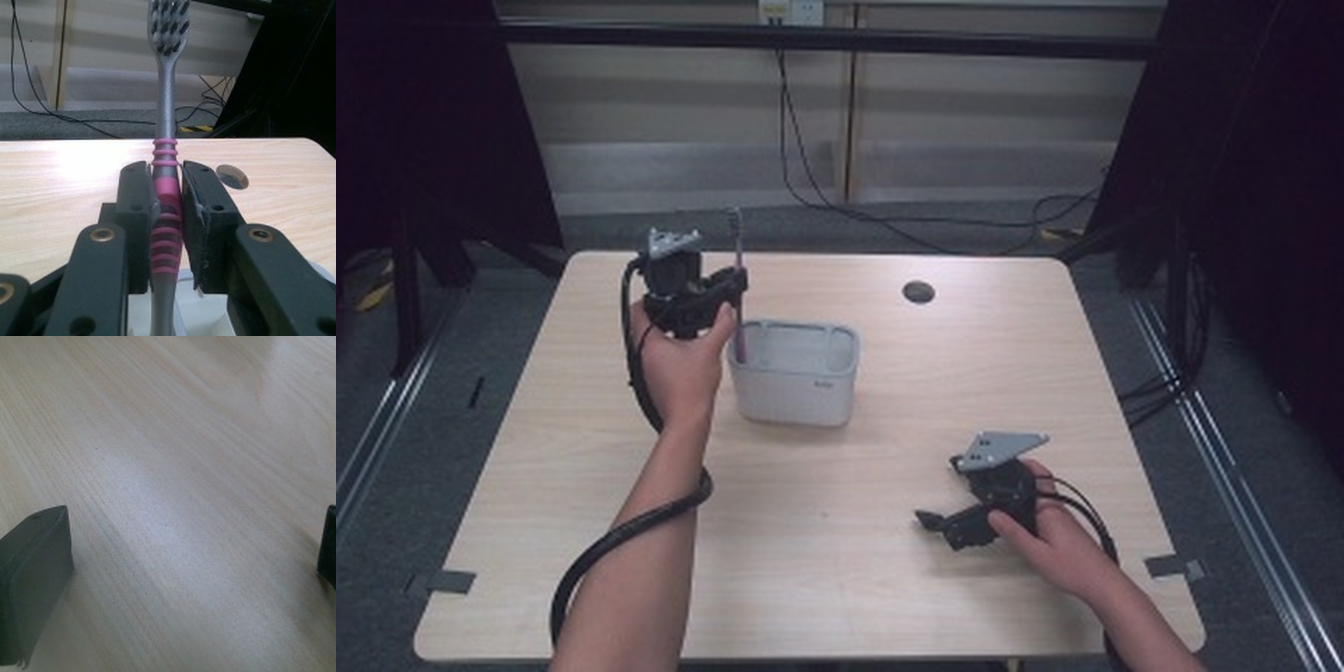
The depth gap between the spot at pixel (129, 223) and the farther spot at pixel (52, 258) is 19 cm.
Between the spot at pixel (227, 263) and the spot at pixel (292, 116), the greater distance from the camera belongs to the spot at pixel (292, 116).
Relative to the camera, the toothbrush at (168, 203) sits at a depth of 10 cm.
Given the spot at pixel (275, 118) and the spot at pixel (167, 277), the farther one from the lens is the spot at pixel (275, 118).
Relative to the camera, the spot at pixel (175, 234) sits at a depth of 10 cm.
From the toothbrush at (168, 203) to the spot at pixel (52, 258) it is 21 cm.
